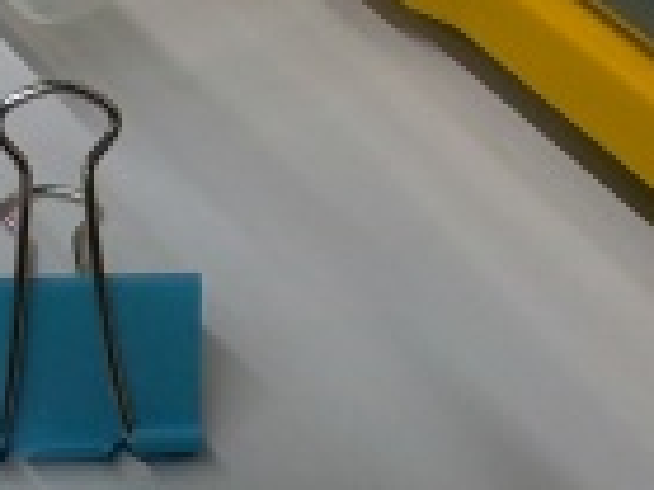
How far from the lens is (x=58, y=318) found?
14.7cm

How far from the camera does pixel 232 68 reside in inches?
8.34

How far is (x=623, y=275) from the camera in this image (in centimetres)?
20.0

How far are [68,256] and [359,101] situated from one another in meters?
0.072

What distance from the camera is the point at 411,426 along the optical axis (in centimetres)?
16.8

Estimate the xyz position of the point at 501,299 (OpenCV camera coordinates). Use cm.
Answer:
(2.9, 1.0, 18.9)

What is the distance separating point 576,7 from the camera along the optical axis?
0.206 metres

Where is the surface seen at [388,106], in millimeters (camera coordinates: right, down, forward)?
(11, -28, 215)

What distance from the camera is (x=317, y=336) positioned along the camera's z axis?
0.175 metres

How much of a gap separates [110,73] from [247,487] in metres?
0.091

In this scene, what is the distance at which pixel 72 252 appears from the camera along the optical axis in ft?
0.567

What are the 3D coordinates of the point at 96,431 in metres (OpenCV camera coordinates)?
(-0.034, 0.027, 0.147)

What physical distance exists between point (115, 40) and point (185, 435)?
95 mm

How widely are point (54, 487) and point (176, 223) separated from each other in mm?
55

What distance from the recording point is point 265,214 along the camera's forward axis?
18.9cm

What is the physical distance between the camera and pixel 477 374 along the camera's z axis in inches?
7.00

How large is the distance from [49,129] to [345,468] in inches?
3.30

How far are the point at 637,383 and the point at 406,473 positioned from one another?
0.150 ft
